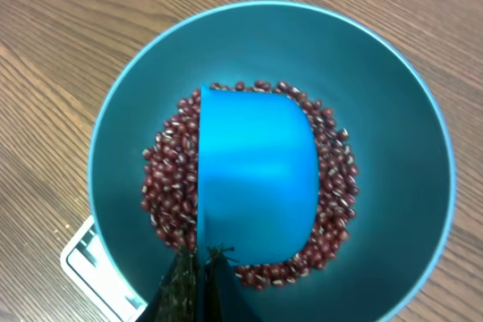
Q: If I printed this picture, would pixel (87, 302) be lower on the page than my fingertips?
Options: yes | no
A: yes
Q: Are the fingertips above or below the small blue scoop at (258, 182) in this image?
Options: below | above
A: below
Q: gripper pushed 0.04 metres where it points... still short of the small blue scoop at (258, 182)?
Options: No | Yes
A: No
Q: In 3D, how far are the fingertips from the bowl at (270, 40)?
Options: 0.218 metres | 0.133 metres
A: 0.133 metres
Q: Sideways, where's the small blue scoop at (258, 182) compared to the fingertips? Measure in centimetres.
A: right 1.9 centimetres
